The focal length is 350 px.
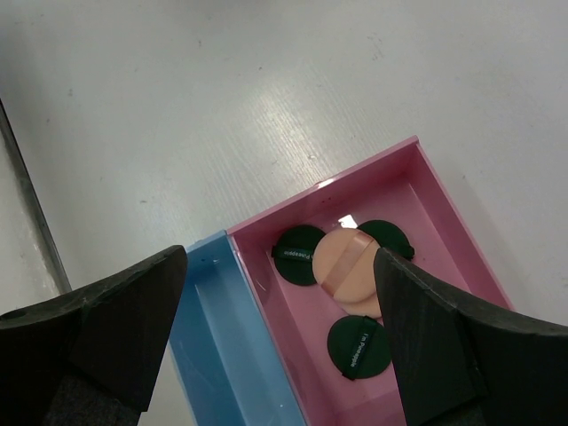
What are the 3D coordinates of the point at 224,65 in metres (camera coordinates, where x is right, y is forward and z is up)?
(-0.069, 0.358, 0.150)

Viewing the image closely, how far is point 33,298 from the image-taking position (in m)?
0.352

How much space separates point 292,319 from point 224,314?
64 mm

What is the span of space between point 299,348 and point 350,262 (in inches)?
3.25

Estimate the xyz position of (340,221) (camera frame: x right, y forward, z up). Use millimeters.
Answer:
(42, 305, -10)

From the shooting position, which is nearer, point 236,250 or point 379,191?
point 236,250

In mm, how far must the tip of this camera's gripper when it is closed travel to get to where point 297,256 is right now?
149

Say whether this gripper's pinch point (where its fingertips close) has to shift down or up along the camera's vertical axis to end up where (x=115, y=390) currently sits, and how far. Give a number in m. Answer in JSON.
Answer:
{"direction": "down", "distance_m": 0.029}

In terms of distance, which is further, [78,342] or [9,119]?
[9,119]

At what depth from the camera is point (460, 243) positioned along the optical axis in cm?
24.8

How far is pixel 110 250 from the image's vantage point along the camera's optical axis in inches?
13.78

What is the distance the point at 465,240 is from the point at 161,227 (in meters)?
0.269

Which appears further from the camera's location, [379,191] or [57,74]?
[57,74]

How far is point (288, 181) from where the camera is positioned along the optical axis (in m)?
0.326

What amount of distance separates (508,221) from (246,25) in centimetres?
31.2

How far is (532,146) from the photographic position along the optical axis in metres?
0.290

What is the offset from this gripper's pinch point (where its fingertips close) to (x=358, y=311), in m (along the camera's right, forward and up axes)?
(0.059, 0.129, -0.061)

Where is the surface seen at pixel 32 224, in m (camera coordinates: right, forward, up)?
(-0.278, 0.369, -0.015)

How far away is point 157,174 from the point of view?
35.3cm

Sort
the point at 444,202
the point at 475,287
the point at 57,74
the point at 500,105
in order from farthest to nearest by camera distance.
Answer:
the point at 57,74, the point at 500,105, the point at 475,287, the point at 444,202

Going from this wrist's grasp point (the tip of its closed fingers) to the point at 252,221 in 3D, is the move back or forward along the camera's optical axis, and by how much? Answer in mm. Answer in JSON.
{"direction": "forward", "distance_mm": 98}

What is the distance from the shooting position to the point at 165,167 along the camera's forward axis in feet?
1.157

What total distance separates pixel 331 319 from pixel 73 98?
36.8 cm

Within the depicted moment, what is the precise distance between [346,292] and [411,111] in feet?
0.566

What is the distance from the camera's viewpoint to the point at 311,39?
0.344 meters

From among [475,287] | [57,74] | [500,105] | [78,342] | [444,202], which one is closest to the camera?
[78,342]

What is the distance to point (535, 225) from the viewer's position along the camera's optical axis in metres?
0.281
